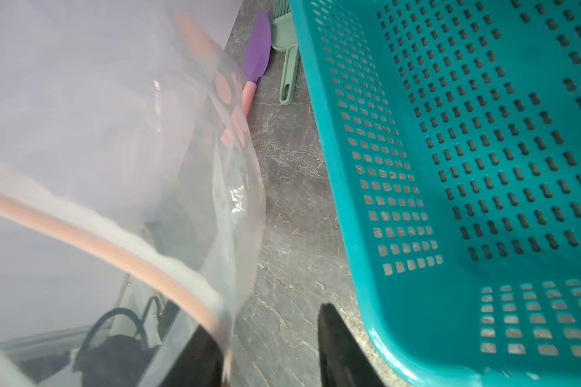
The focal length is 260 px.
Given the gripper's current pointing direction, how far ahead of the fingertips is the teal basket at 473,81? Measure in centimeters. 16.7 centimeters from the fingertips.
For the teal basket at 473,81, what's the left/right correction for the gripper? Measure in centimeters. Something like 17.0 centimeters right.
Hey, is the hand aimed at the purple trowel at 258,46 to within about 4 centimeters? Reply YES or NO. NO
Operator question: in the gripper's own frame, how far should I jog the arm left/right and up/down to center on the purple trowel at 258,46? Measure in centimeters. You'd move 2.2 centimeters left and 7.0 centimeters up.
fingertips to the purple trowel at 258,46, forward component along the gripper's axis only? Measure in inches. Approximately 16.0 inches.
